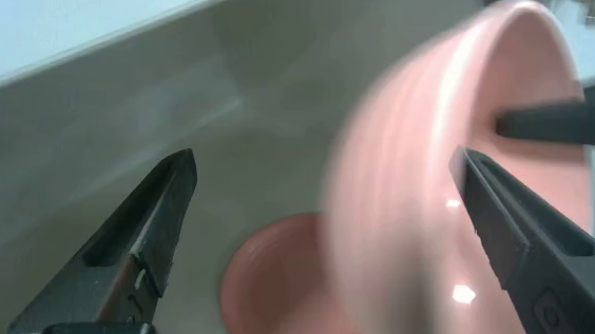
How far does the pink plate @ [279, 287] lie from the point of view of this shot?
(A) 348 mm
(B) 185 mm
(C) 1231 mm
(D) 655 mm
(A) 348 mm

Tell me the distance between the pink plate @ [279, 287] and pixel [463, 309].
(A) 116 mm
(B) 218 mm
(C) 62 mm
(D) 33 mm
(B) 218 mm

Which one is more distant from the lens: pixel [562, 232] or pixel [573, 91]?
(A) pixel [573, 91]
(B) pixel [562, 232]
(A) pixel [573, 91]

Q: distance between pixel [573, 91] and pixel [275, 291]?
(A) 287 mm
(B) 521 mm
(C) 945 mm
(A) 287 mm

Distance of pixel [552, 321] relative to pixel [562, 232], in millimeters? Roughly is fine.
21 mm.

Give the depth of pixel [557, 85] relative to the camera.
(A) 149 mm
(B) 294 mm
(A) 149 mm

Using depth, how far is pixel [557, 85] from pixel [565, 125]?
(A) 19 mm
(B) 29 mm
(A) 19 mm

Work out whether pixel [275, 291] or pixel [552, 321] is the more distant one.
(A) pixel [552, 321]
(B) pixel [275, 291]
(B) pixel [275, 291]

